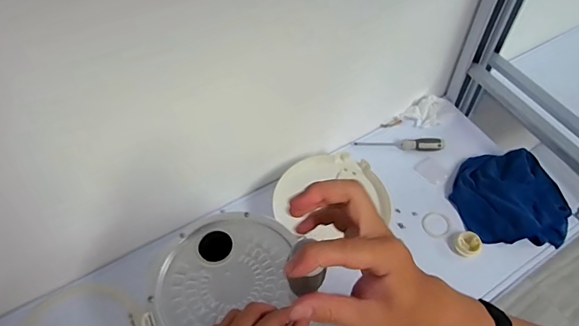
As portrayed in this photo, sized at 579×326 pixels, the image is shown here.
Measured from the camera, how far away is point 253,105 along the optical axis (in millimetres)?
828

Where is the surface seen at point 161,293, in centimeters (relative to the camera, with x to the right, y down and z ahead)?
(-15.0, 15.5, 50.1)

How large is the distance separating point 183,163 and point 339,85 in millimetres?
338

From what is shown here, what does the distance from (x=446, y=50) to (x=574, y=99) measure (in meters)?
0.283

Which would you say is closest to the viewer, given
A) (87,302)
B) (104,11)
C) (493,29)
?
(87,302)

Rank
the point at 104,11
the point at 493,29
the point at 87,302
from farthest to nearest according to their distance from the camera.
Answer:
the point at 493,29 > the point at 104,11 > the point at 87,302

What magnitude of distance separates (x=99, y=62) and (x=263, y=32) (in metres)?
0.286

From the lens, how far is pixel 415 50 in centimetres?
82.1

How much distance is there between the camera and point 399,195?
0.779m

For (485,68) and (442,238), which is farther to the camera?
(485,68)

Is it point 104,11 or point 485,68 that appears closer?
point 104,11

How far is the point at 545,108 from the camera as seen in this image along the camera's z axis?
78.3 cm

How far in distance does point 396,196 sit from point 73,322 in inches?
22.41

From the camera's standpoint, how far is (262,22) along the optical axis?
796mm

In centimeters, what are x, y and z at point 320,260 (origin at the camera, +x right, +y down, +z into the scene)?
(2.1, 6.5, 26.9)

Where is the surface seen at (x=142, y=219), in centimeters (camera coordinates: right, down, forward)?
(-26.5, 10.5, 78.5)

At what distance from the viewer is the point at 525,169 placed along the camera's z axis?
74.9 cm

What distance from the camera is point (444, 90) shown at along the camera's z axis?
0.919 metres

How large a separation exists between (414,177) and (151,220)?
20.19 inches

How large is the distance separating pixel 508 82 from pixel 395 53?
256 millimetres

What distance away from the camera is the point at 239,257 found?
529mm

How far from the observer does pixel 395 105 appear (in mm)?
896
